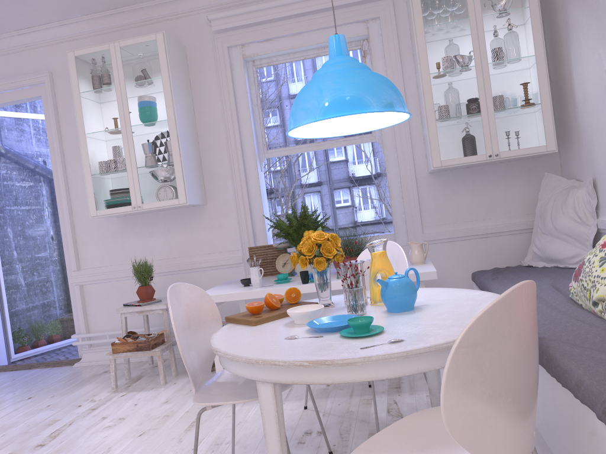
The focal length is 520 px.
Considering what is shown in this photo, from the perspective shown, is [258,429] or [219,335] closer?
[219,335]

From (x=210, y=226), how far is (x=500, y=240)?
228 centimetres

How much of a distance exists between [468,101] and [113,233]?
3042mm

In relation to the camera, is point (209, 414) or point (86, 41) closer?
point (209, 414)

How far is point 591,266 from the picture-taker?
2.13m

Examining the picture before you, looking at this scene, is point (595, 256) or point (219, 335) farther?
point (595, 256)

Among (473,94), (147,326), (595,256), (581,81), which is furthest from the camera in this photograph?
(147,326)

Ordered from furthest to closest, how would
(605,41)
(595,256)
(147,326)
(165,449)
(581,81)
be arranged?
1. (147,326)
2. (581,81)
3. (605,41)
4. (165,449)
5. (595,256)

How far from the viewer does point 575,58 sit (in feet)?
10.8

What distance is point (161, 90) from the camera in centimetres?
394

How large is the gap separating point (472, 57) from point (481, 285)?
1.53m

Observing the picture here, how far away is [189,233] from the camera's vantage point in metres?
4.37

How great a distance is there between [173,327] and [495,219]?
287cm

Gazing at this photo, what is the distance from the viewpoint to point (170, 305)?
6.17 ft

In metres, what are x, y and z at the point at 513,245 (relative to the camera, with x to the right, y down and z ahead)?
(1.58, 0.14, 3.93)

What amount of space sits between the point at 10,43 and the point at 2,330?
2623 mm

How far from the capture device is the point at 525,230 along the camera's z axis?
12.8 ft

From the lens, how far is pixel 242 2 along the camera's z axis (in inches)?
165

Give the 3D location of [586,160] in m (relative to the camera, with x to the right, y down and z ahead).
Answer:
(1.80, -0.42, 3.34)

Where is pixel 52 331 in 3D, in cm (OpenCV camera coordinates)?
(-255, 107, 535)

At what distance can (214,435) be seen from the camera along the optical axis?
2635 millimetres

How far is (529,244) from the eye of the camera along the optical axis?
391cm

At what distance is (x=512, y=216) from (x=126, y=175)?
9.64ft
